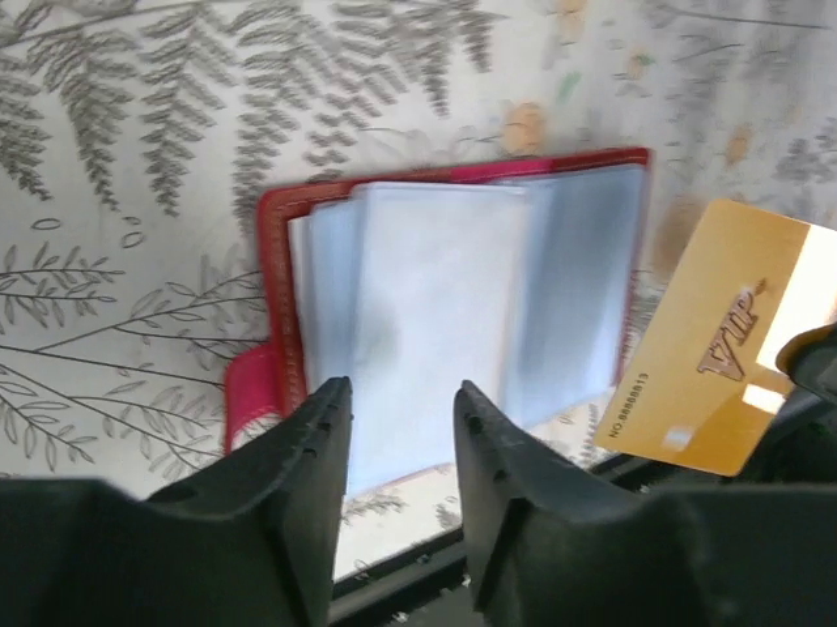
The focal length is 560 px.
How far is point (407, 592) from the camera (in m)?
0.229
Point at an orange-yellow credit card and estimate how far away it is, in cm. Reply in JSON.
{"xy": [773, 271], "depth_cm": 16.4}
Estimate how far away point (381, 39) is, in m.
0.144
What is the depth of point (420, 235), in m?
0.159
